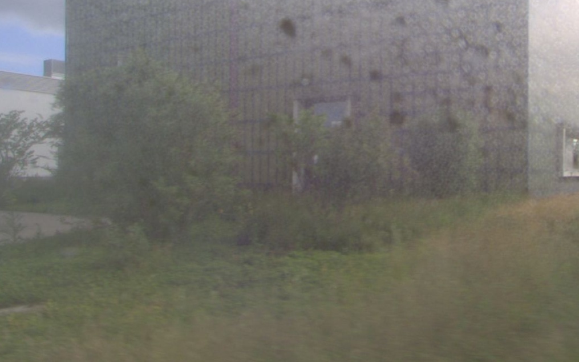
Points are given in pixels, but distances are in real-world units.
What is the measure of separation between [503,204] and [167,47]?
55.5 feet

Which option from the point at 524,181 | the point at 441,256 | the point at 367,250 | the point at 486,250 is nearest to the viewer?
the point at 441,256

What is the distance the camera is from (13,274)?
7.35 metres

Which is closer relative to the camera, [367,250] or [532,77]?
[367,250]

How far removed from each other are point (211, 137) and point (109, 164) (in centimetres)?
229

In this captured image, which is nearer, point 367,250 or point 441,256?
point 441,256

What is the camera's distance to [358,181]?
9.03 metres

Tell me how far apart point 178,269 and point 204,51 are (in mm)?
17458

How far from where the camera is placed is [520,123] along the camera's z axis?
15512 millimetres

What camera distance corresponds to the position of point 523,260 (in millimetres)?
7177

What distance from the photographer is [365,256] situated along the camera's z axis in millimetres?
7145

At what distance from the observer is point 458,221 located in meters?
9.98

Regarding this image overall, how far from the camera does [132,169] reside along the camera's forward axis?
9.21 m

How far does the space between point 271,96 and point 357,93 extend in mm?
3793

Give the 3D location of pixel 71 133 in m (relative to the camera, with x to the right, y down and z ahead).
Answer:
(-3.76, -0.80, 10.25)

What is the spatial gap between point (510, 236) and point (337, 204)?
2.79 m

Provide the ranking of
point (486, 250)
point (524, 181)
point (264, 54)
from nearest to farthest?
point (486, 250)
point (524, 181)
point (264, 54)

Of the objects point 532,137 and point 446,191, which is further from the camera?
point 532,137

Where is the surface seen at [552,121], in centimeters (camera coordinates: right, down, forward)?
(870, -188, 1768)

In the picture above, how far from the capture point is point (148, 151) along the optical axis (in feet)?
31.2

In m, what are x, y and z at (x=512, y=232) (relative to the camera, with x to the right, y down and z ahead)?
(3.90, 0.86, 9.46)

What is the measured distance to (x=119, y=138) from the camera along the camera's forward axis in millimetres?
9002

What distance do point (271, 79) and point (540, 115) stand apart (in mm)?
9798
